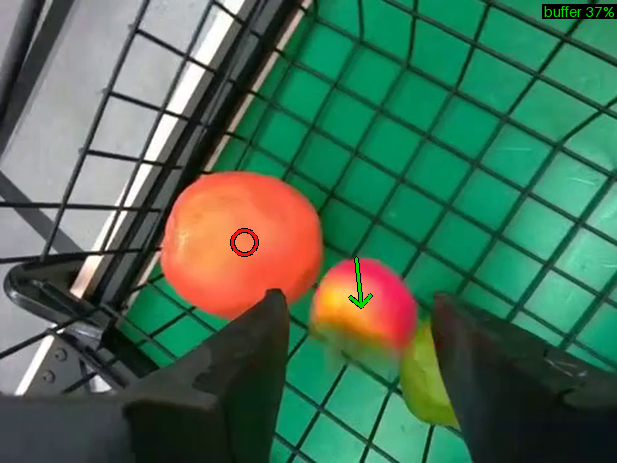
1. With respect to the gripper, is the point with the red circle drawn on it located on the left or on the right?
left
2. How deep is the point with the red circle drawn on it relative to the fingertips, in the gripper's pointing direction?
2.5 in
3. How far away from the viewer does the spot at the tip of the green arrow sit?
4.5 in
